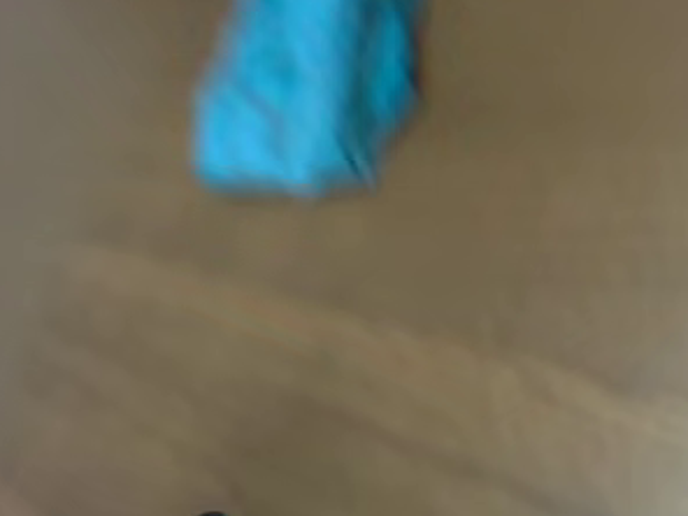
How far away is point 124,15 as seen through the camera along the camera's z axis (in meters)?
1.004

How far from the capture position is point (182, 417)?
72.1 cm

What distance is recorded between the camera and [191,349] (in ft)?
2.455

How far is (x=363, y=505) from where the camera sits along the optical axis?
536 mm

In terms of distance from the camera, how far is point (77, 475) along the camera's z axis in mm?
804

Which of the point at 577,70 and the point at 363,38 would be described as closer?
the point at 577,70

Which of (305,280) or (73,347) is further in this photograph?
(73,347)

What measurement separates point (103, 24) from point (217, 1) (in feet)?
0.463

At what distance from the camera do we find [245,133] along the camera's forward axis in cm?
73.1

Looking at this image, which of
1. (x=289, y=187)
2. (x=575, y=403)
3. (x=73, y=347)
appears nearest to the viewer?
(x=575, y=403)

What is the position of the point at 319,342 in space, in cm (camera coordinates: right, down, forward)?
(-1.8, 7.0, 62.8)

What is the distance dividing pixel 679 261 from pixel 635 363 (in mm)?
69

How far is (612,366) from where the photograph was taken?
442 millimetres

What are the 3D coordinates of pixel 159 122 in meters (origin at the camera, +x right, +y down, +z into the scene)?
(-0.219, -0.165, 0.967)

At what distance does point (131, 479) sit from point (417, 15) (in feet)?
1.668

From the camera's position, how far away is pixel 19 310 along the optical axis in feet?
3.198

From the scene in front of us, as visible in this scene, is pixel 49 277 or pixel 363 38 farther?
pixel 49 277

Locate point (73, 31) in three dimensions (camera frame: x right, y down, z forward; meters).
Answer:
(-0.318, -0.271, 0.969)

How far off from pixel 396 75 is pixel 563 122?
0.561 ft

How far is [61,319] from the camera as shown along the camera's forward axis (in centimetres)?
95.1

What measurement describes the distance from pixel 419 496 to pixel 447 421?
0.053 meters

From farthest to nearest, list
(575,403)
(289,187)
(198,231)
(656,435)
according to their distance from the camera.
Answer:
(198,231)
(289,187)
(575,403)
(656,435)
